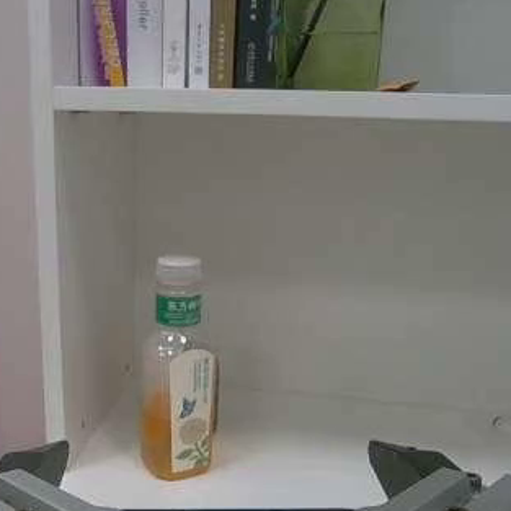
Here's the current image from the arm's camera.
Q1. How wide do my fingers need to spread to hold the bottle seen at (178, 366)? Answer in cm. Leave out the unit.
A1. 6.6

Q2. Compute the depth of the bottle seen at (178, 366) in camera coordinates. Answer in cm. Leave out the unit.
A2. 56.0

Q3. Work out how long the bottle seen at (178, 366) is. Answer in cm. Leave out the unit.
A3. 20.5

